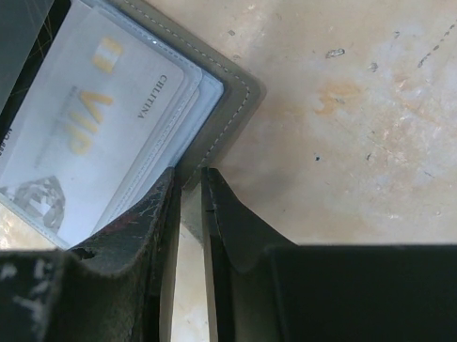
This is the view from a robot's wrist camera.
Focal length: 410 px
are the fingers sitting to the left of the white VIP card at (95, 106)? Yes or no? Answer: no
gripper goes 2.8 cm forward, fingertips short of the white VIP card at (95, 106)? Yes or no? Answer: no
